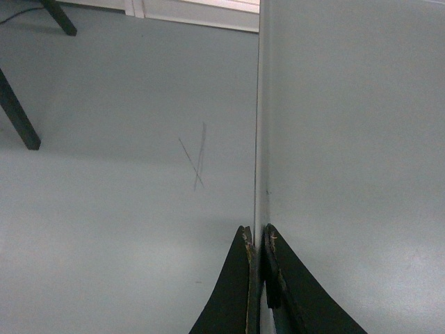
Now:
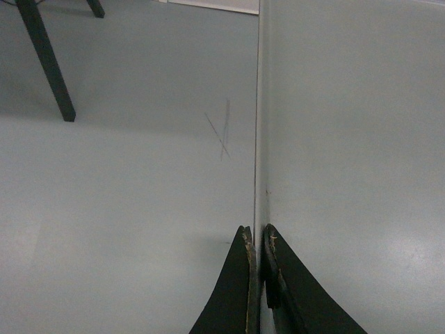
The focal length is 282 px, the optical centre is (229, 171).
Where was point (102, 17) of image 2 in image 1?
[73, 35]
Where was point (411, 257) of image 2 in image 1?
moved
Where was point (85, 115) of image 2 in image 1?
[50, 143]
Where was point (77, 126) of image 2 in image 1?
[42, 154]
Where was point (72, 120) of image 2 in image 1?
[36, 148]
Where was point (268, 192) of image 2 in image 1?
moved
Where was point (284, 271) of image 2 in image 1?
on the gripper
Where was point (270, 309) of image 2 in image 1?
on the gripper
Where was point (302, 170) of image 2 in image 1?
moved
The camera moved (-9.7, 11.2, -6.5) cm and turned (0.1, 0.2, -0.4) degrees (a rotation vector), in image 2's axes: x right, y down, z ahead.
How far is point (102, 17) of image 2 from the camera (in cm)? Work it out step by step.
In image 1: (73, 35)
Lens distortion: small
With the camera's turn undone = (73, 35) rotated by (-0.1, -0.2, 0.4) degrees = (73, 34)
Parallax in x = 73 − 102 = -29 px
Pixels from centre = 73 − 229 = -156 px
Depth = (focal length × move right − pixels from centre × move ahead) / parallax = (282 × (-9.7) − (-156) × (-6.5)) / (-29) = (-2735.4 − 1014) / (-29) = -3749.4 / (-29) = 129.3 cm
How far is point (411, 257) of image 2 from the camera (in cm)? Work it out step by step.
In image 1: it moved, so can't triangulate
Depth by eye ≈ 11.2 cm
